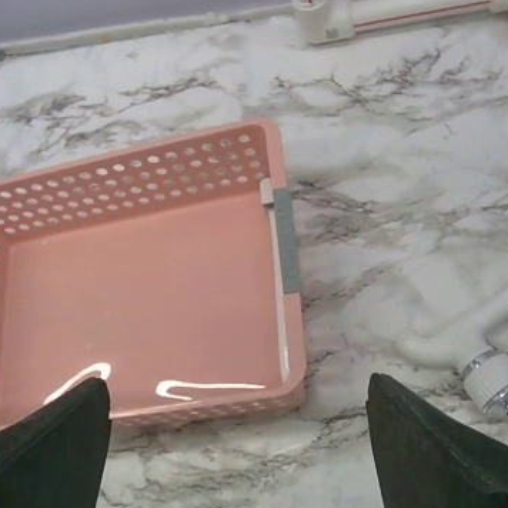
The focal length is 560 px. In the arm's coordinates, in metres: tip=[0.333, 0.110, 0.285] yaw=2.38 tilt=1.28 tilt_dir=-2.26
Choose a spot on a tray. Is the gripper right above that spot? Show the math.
Tray: pixel (136, 267)
Where the gripper would land: (348, 487)
Error right in the image ≈ -0.170 m
Error up in the image ≈ 0.191 m
Image right, in the arm's axes = (cos(yaw), sin(yaw)) = (cos(2.38), sin(2.38)) = (-0.724, 0.690)
Image up, in the arm's axes = (-sin(yaw), cos(yaw)) = (-0.690, -0.724)
Move = error right · image right + error up · image up = -0.170 · (-0.724, 0.690) + 0.191 · (-0.690, -0.724) = (-0.009, -0.256) m
Target = tip + move = (0.333, 0.110) + (-0.009, -0.256) = (0.324, -0.146) m
Length of the move = √((-0.009)² + (-0.256)²) = 0.256 m
Lined up (within 0.02 m)? 0.256 ≥ 0.02, so no
